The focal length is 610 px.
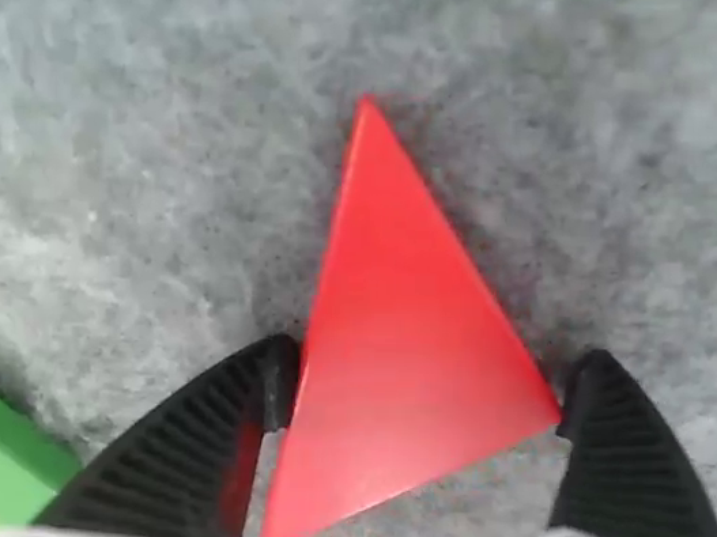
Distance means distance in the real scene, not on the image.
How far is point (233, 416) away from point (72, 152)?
4.8 centimetres

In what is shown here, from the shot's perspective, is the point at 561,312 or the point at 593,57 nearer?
the point at 593,57

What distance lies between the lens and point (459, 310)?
0.101m

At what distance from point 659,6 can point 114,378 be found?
10.6 centimetres

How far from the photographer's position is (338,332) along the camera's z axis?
104mm

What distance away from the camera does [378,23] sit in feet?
0.274

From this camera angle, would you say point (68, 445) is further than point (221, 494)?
Yes

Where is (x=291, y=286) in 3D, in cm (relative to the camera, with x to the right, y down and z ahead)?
(-1.1, 0.3, 10.3)

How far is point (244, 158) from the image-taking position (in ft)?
0.305

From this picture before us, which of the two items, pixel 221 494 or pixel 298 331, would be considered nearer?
pixel 221 494

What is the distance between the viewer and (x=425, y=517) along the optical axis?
0.128 meters

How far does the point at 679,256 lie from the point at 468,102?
0.044 metres

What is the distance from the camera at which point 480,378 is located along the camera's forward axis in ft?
0.350

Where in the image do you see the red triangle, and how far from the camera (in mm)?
[399, 294], 100 mm

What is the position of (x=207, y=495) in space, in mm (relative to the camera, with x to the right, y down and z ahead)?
(-21, 31, 85)

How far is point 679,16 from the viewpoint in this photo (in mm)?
82

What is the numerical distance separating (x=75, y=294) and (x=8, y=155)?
0.083 feet

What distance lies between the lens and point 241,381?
102 mm
